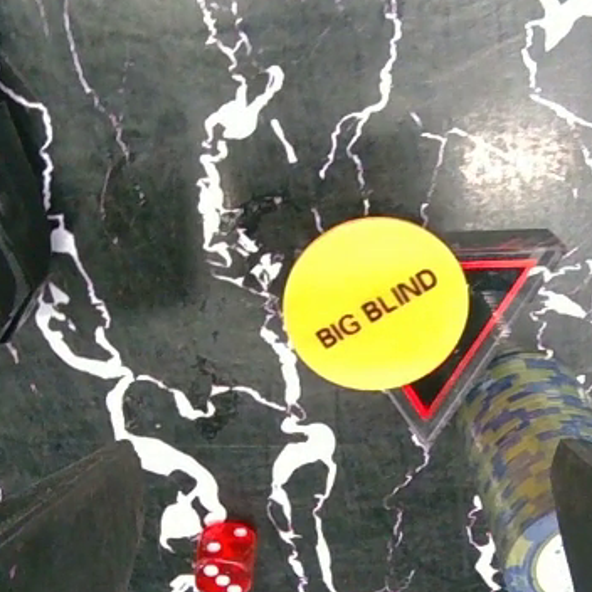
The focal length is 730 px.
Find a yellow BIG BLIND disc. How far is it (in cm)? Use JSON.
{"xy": [375, 291], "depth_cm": 18.6}
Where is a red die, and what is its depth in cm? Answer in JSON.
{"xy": [226, 552], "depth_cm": 22.6}
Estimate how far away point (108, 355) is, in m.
0.205
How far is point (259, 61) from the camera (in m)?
0.172
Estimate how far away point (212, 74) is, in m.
0.172
